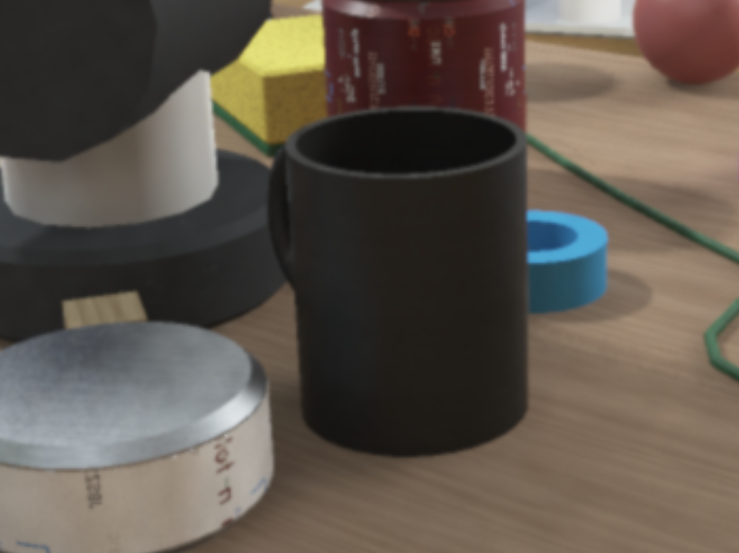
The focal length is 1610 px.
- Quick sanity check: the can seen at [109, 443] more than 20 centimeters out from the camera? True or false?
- true
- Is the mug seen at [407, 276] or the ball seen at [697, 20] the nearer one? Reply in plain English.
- The nearer to the camera, of the mug seen at [407, 276] and the ball seen at [697, 20], is the mug.
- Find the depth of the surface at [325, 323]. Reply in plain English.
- The distance between the lens and the surface at [325, 323] is 46.1 centimeters.
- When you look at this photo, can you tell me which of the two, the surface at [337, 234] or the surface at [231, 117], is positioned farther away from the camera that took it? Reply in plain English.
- Of the surface at [337, 234] and the surface at [231, 117], the camera is farther from the surface at [231, 117].
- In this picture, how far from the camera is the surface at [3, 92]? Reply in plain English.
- Relative to the camera, the surface at [3, 92] sits at a depth of 52.6 centimeters.
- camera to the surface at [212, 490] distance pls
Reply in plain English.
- The depth of the surface at [212, 490] is 41.9 centimeters.
